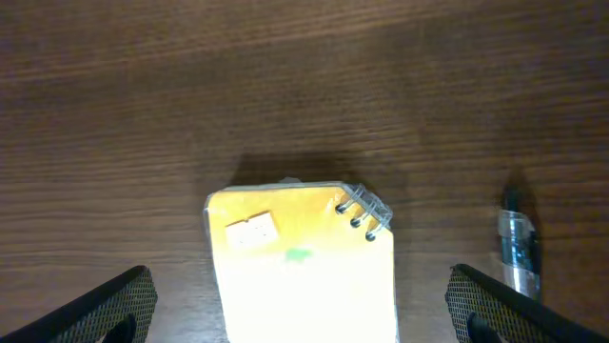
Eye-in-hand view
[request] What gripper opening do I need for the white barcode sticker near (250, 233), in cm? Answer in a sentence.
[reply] The physical width of the white barcode sticker near (250, 233) comes out to 1.2cm.
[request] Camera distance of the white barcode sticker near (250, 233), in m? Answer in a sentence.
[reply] The white barcode sticker near (250, 233) appears at a camera distance of 0.136m.
